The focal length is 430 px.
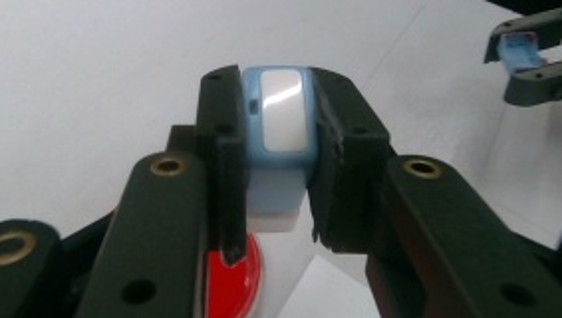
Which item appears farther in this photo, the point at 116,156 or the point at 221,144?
the point at 116,156

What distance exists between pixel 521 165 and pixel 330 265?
0.159 m

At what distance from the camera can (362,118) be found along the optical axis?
9.0 cm

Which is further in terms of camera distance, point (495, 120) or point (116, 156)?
point (495, 120)

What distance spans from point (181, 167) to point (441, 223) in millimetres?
44

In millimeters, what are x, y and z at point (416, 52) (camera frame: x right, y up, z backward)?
(106, 85, -349)

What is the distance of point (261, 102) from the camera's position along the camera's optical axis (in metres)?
0.099

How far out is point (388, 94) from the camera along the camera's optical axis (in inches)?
12.17

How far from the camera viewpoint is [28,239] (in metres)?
0.059

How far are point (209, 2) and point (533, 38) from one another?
0.220m

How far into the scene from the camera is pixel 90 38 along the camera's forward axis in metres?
0.278

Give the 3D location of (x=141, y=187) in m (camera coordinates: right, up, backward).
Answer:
(-0.023, -0.005, -0.071)

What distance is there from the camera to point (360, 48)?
1.107ft

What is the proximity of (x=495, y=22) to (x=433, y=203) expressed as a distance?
399 millimetres

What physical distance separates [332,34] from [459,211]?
29.2 cm

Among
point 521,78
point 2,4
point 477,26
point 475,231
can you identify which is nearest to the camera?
point 475,231

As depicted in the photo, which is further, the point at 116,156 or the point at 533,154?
the point at 533,154

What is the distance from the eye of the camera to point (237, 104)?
94 mm

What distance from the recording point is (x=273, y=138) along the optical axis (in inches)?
3.79

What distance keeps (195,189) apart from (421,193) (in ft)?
0.123

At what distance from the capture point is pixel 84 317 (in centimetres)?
4.8

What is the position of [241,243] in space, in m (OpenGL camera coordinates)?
(-0.008, -0.017, -0.090)

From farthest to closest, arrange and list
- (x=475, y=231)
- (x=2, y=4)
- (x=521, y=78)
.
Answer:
(x=2, y=4) → (x=521, y=78) → (x=475, y=231)
